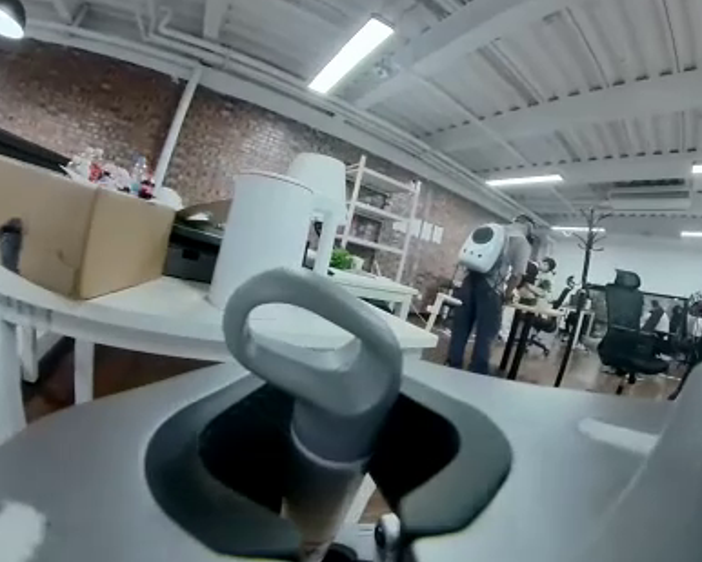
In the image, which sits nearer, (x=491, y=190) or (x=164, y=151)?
(x=164, y=151)

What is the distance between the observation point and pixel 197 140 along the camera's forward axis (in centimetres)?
249.9

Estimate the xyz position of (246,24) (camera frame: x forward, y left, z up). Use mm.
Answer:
(1915, 1029, 2613)

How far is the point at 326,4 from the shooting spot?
1.62m

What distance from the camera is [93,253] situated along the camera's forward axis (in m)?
0.23

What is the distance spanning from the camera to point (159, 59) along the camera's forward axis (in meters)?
1.94

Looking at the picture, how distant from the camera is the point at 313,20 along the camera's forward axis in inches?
66.79

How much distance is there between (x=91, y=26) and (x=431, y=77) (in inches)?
163.08

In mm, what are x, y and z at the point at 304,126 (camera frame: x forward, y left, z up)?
(3106, 566, 1968)

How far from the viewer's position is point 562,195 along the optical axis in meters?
4.26

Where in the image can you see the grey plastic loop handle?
(313, 346)

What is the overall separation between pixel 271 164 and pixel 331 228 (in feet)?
9.83

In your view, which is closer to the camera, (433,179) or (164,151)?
(164,151)

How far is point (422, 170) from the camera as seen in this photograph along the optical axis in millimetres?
4260

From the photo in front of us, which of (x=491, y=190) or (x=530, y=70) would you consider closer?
(x=530, y=70)

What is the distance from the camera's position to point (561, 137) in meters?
2.97

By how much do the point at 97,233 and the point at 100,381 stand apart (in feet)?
4.13

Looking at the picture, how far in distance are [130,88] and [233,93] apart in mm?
1228
